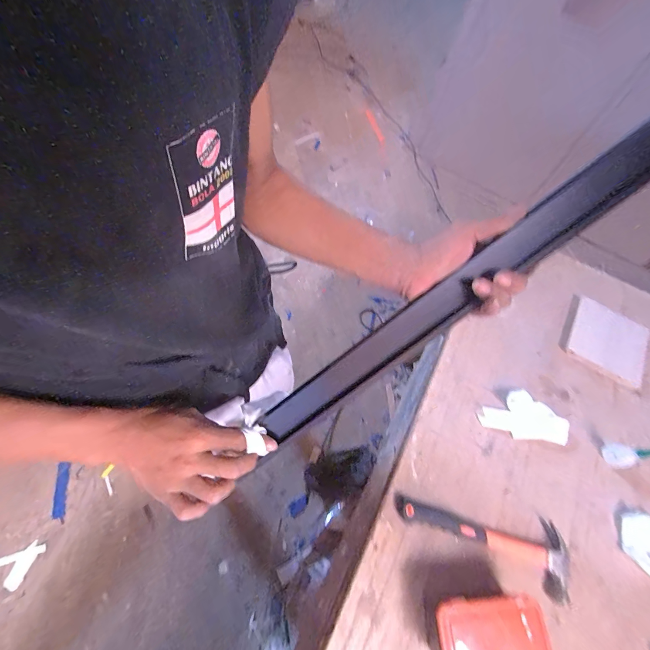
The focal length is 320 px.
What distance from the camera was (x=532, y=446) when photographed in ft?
1.881

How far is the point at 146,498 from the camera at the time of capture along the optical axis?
113.8 cm

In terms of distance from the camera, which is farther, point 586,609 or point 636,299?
point 636,299

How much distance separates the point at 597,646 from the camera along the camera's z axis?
1.507ft

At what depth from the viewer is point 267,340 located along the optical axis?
1.643 feet

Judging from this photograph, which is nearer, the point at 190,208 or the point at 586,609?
the point at 190,208

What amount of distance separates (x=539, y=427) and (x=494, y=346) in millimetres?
168

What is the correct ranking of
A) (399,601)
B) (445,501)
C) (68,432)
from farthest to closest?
(445,501) → (399,601) → (68,432)

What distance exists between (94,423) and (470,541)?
1.789 feet

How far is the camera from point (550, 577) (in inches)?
18.81

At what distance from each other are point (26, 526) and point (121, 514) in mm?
286

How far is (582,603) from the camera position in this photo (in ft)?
1.576

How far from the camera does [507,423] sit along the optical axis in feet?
1.939

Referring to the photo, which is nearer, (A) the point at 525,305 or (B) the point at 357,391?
(A) the point at 525,305

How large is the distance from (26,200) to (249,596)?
126.7cm

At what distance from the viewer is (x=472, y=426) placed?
58.9cm

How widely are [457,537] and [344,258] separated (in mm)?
467

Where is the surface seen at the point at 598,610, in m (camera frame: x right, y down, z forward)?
(0.407, 0.425, 0.478)

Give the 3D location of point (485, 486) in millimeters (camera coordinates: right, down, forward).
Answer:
(272, 273, 543)

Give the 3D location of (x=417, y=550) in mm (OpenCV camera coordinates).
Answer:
(142, 345, 492)

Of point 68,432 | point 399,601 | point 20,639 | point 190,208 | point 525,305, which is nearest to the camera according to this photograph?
point 190,208

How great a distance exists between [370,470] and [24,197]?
1220mm

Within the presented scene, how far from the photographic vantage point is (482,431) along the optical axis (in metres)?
0.585
